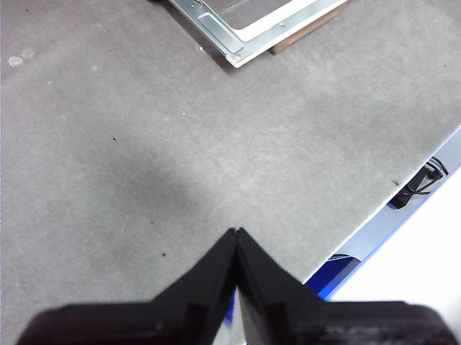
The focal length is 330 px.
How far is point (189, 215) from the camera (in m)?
0.349
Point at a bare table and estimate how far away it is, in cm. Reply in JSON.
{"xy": [145, 144], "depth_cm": 37.7}
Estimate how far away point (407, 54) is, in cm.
46.0
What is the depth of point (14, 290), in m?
0.309
